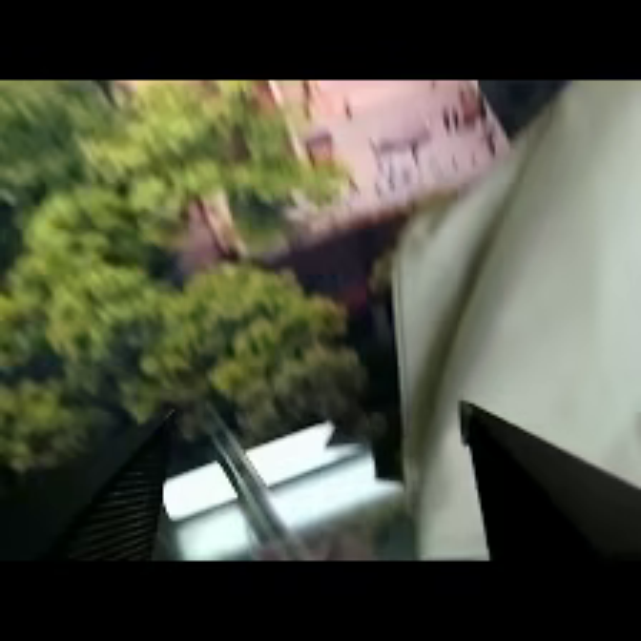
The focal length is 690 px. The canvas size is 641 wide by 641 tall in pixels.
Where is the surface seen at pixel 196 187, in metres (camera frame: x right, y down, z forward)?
(-0.041, -0.057, 0.274)

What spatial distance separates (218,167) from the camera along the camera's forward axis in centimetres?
27.6

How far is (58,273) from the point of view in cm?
26.4

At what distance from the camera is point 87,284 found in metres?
0.268

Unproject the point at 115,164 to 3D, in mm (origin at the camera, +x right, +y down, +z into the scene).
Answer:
(-70, -64, 261)

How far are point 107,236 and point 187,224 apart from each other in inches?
1.25

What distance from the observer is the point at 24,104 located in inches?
9.68

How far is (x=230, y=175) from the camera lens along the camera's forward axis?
0.278m

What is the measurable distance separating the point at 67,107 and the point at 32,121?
1.3cm

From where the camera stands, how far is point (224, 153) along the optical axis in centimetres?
27.5

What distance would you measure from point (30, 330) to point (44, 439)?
4.5cm

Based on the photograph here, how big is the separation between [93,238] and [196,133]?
58 mm

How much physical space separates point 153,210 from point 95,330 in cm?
5.3

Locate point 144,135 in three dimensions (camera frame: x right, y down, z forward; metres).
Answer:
(-0.059, -0.075, 0.263)

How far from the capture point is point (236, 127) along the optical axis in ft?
0.901

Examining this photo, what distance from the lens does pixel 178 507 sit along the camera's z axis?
30.4cm

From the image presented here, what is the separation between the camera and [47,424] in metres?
0.276

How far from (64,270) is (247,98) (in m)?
0.099
